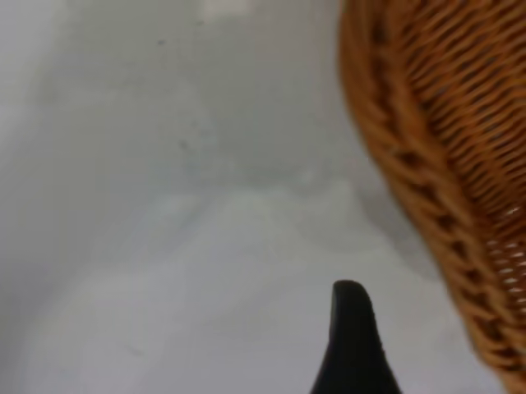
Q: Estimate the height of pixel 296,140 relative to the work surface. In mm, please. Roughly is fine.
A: 0 millimeters
